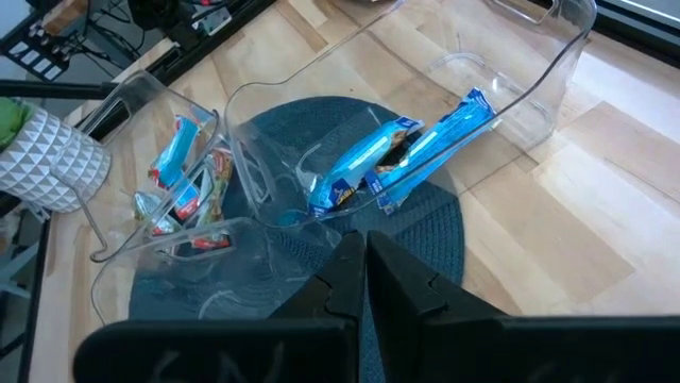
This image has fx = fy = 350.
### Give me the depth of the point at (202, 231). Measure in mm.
262 millimetres

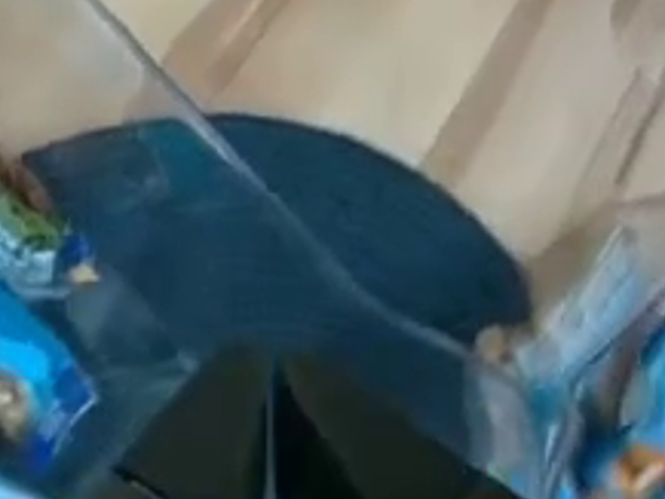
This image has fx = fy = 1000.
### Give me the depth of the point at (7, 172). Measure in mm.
245 millimetres

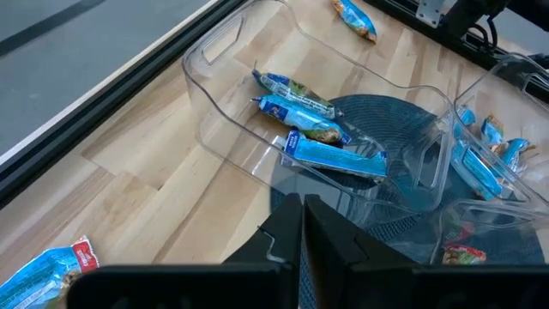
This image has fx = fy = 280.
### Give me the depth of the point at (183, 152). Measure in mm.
308 millimetres

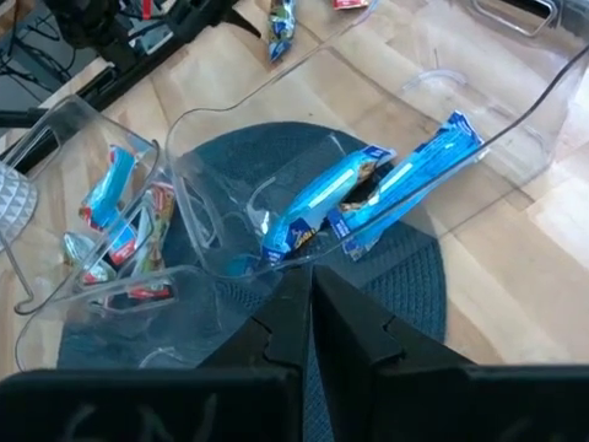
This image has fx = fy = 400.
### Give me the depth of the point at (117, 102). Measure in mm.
615 millimetres

